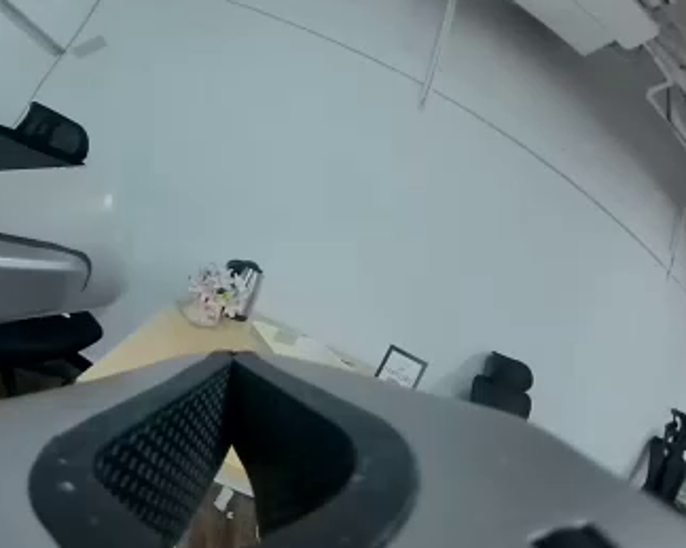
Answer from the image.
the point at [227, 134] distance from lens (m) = 1.3
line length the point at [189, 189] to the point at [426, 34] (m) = 1.5
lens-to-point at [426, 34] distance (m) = 1.5
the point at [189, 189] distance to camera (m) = 1.3
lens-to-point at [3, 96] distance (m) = 0.7
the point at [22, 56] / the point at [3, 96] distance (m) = 0.2
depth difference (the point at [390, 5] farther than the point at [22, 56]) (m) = 0.7
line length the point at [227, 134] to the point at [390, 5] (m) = 1.2
